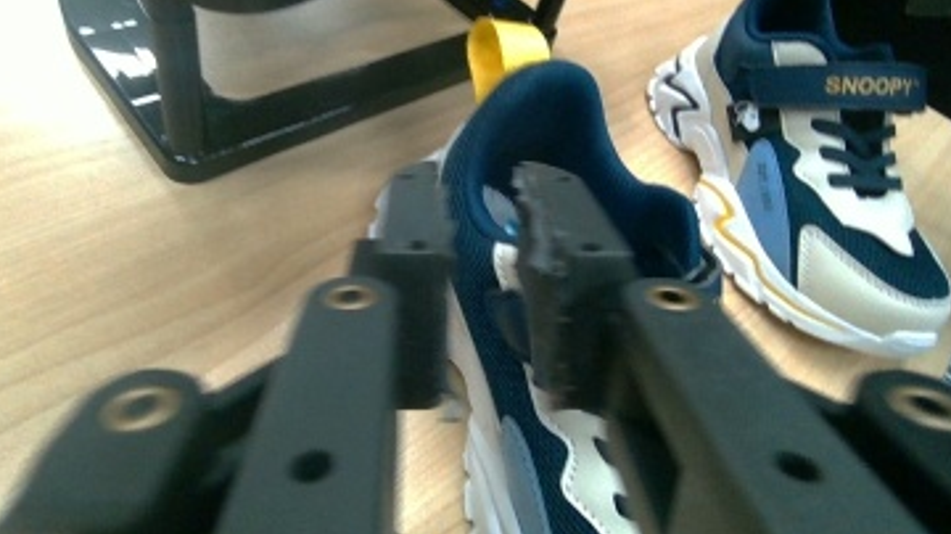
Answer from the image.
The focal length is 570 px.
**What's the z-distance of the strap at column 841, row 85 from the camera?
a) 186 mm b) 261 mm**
b) 261 mm

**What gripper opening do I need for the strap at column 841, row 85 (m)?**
0.019 m

